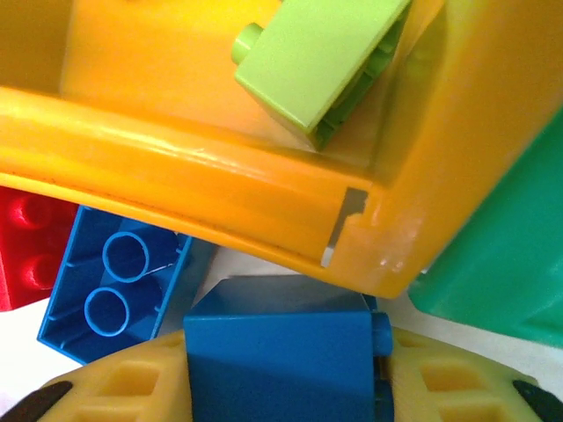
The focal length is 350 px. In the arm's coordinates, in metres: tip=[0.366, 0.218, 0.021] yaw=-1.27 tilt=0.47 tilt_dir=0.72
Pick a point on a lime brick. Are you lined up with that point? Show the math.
Lime brick: pixel (312, 61)
Spot straight below the gripper: (283, 345)
Error right in the image ≈ 0.011 m
Error up in the image ≈ 0.063 m
Image right, in the arm's axes = (cos(yaw), sin(yaw)) = (cos(-1.27), sin(-1.27)) = (0.296, -0.955)
Image up, in the arm's axes = (-sin(yaw), cos(yaw)) = (0.955, 0.296)
Move = error right × image right + error up × image up = 0.011 × (0.296, -0.955) + 0.063 × (0.955, 0.296) = (0.063, 0.008) m
New position = tip + move = (0.366, 0.218) + (0.063, 0.008) = (0.429, 0.226) m
Distance to move = √(0.063² + 0.008²) = 0.064 m
Lined up (within 0.02 m)? 0.064 ≥ 0.02, so no
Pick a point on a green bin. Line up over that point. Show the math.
Green bin: pixel (501, 255)
Spot straight below the gripper: (283, 345)
Error right in the image ≈ 0.039 m
Error up in the image ≈ 0.030 m
Image right, in the arm's axes = (cos(yaw), sin(yaw)) = (cos(-1.27), sin(-1.27)) = (0.296, -0.955)
Image up, in the arm's axes = (-sin(yaw), cos(yaw)) = (0.955, 0.296)
Move = error right × image right + error up × image up = 0.039 × (0.296, -0.955) + 0.030 × (0.955, 0.296) = (0.040, -0.028) m
New position = tip + move = (0.366, 0.218) + (0.040, -0.028) = (0.406, 0.190) m
Distance to move = √(0.040² + (-0.028)²) = 0.049 m
Lined up to begin with (within 0.02 m)? 0.049 ≥ 0.02, so no
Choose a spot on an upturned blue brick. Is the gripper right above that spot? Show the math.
Upturned blue brick: pixel (110, 286)
Spot straight below the gripper: (283, 345)
Error right in the image ≈ -0.044 m
Error up in the image ≈ 0.017 m
Image right, in the arm's axes = (cos(yaw), sin(yaw)) = (cos(-1.27), sin(-1.27)) = (0.296, -0.955)
Image up, in the arm's axes = (-sin(yaw), cos(yaw)) = (0.955, 0.296)
Move = error right × image right + error up × image up = -0.044 × (0.296, -0.955) + 0.017 × (0.955, 0.296) = (0.003, 0.047) m
New position = tip + move = (0.366, 0.218) + (0.003, 0.047) = (0.369, 0.265) m
Distance to move = √(0.003² + 0.047²) = 0.047 m
Lined up (within 0.02 m)? 0.047 ≥ 0.02, so no
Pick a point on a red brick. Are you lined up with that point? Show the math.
Red brick: pixel (26, 246)
Spot straight below the gripper: (283, 345)
Error right in the image ≈ -0.063 m
Error up in the image ≈ 0.027 m
Image right, in the arm's axes = (cos(yaw), sin(yaw)) = (cos(-1.27), sin(-1.27)) = (0.296, -0.955)
Image up, in the arm's axes = (-sin(yaw), cos(yaw)) = (0.955, 0.296)
Move = error right × image right + error up × image up = -0.063 × (0.296, -0.955) + 0.027 × (0.955, 0.296) = (0.007, 0.068) m
New position = tip + move = (0.366, 0.218) + (0.007, 0.068) = (0.373, 0.286) m
Distance to move = √(0.007² + 0.068²) = 0.068 m
Lined up (within 0.02 m)? 0.068 ≥ 0.02, so no
